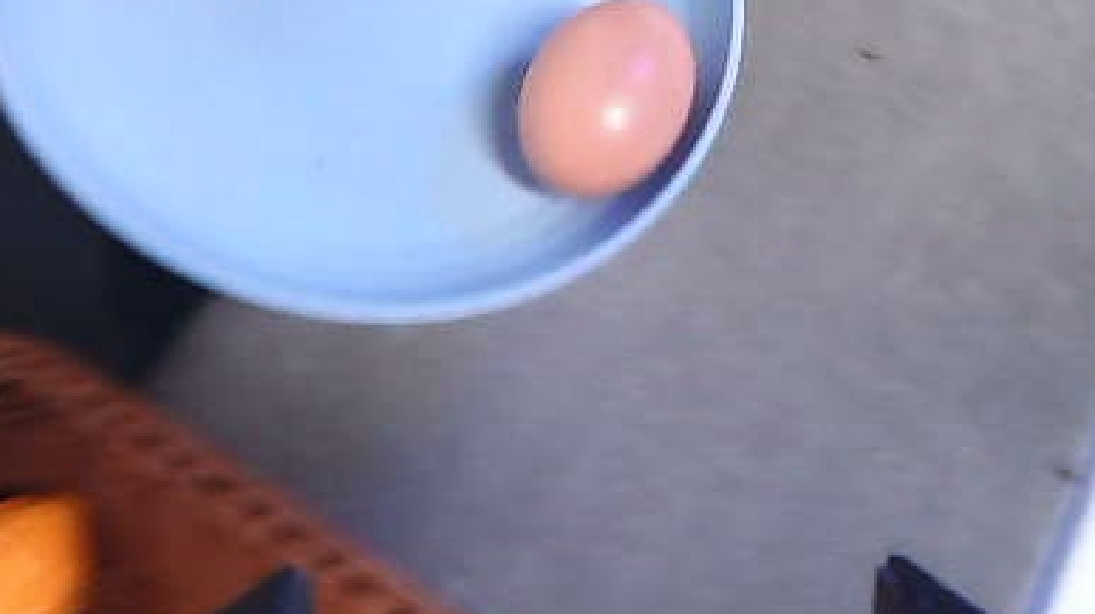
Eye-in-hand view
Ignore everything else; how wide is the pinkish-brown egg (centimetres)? 4.5cm
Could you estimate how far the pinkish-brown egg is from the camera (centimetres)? 32.8cm
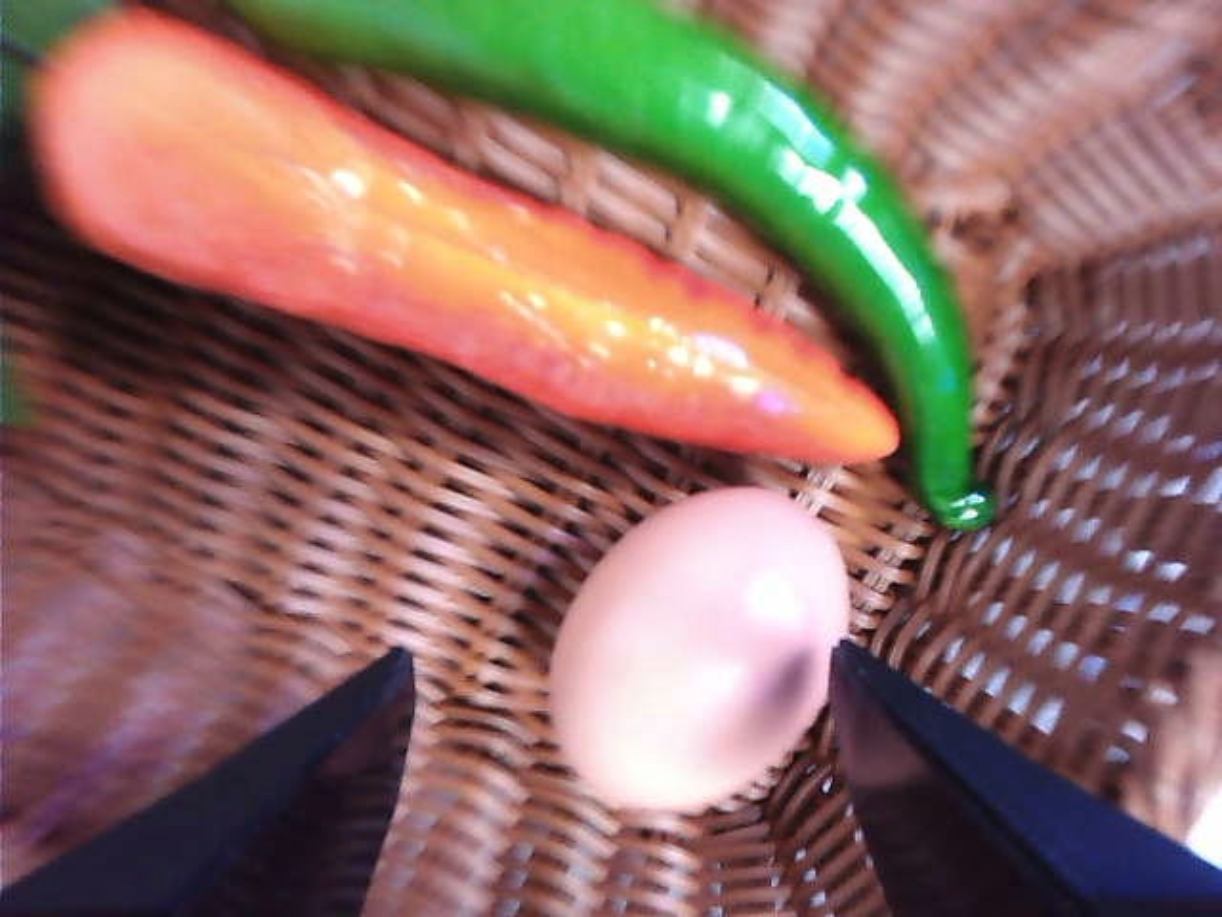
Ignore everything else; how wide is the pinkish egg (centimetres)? 4.5cm
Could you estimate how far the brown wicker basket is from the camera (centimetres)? 17.4cm
